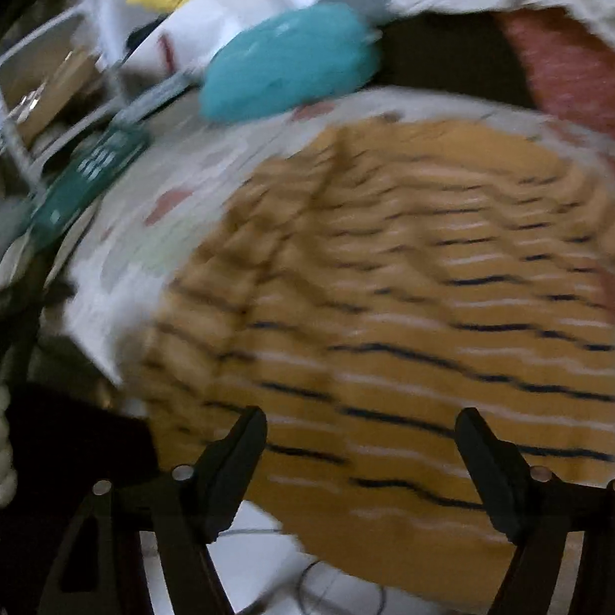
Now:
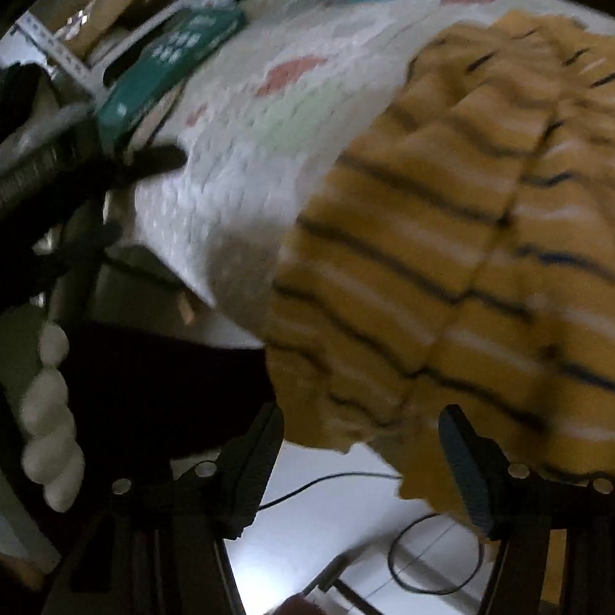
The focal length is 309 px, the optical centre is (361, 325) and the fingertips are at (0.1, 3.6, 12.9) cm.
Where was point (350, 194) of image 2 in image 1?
[180, 306]
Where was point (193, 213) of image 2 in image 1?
[102, 314]
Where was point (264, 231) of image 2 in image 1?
[142, 329]
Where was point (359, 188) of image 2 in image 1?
[184, 302]
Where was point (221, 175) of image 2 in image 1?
[119, 288]
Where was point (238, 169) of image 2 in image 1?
[129, 284]
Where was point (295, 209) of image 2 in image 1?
[155, 315]
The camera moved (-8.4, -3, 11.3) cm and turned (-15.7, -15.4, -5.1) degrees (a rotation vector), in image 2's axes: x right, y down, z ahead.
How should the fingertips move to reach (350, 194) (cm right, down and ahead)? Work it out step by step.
Match in image 1: (180, 306)
Lens distortion: too large to triangulate
Depth ≈ 15.1 cm
Right of the camera ≈ -0.6 cm
Down from the camera ≈ -6.9 cm
From the fingertips = (right, down, depth) - fingertips = (-0.6, -6.9, 15.1) - (0.1, 3.6, 12.9) = (-0.7, -10.5, 2.2) cm
Would closing now pinch that exact spot? no
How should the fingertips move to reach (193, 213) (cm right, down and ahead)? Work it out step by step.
Match in image 1: (102, 314)
Lens distortion: too large to triangulate
Depth ≈ 22.4 cm
Right of the camera ≈ -14.4 cm
Down from the camera ≈ -9.7 cm
From the fingertips = (right, down, depth) - fingertips = (-14.4, -9.7, 22.4) - (0.1, 3.6, 12.9) = (-14.5, -13.3, 9.5) cm
Would closing now pinch that exact spot? no
